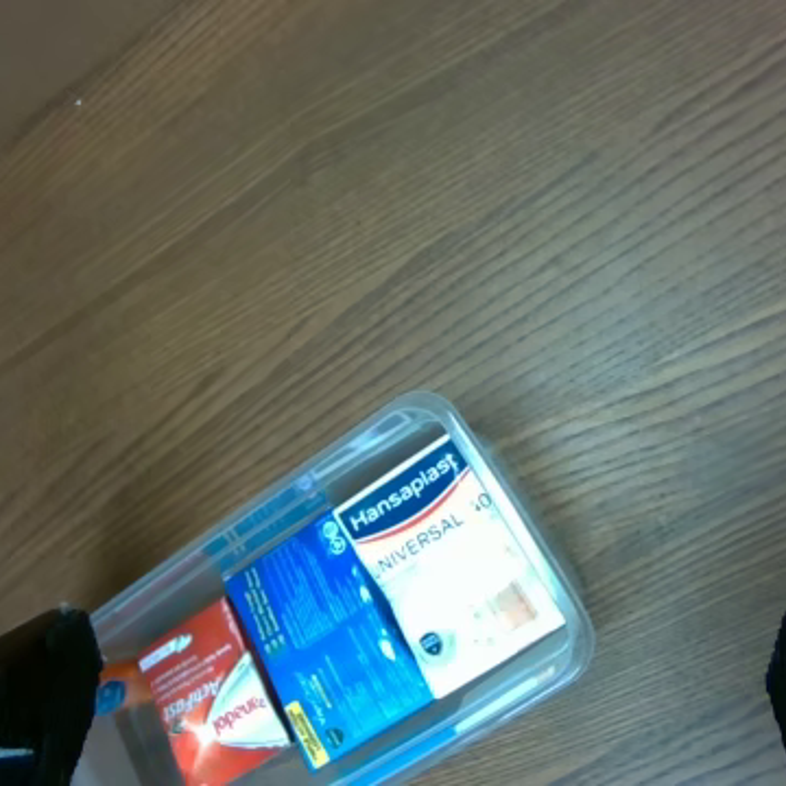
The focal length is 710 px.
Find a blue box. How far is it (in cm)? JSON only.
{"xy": [306, 597], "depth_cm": 37.5}
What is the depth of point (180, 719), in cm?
39.4
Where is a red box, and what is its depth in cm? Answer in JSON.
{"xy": [228, 734], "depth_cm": 38.4}
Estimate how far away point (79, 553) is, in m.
0.474
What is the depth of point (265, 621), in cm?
38.3
